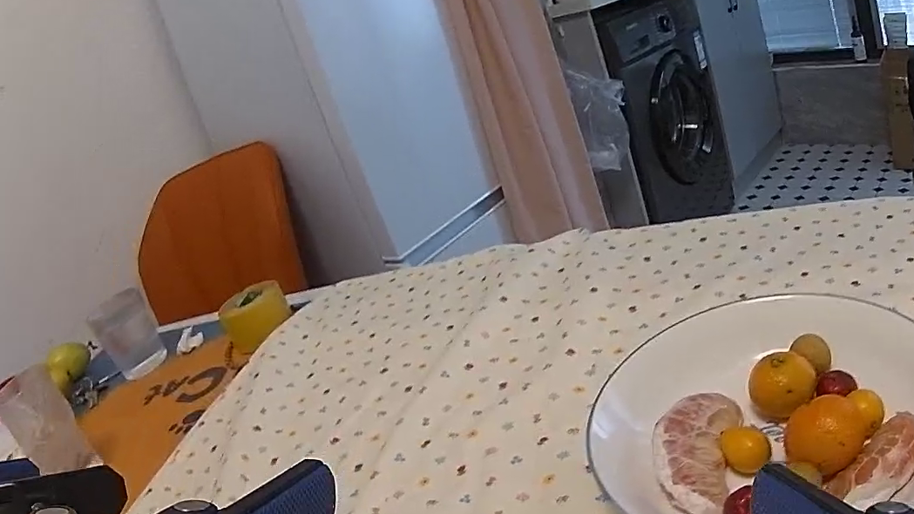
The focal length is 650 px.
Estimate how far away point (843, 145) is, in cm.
253.0
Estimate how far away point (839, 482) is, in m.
0.282
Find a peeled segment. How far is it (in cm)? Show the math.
Location: (687, 457)
Opposite edges: (652, 444), (723, 459)
Size in pixels = √((723 − 652)² + (459 − 444)²) = 73 px
Physical size ≈ 3.9 cm
Distance from the camera = focal length × physical size ÷ size in pixels = 650 × 3.9 ÷ 73 = 34.7 cm
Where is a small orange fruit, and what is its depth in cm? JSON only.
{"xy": [784, 379], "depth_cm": 34.0}
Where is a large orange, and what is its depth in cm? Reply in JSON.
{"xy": [823, 434], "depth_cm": 28.9}
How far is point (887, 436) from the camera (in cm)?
28.4
